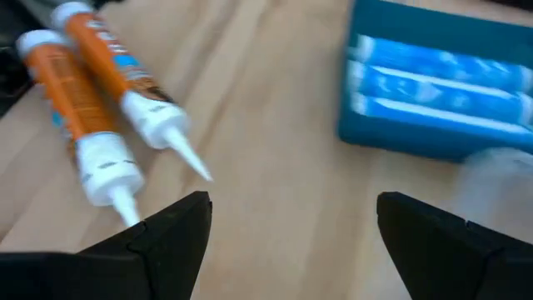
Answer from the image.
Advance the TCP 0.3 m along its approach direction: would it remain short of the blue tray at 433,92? No.
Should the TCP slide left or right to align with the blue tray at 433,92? Right.
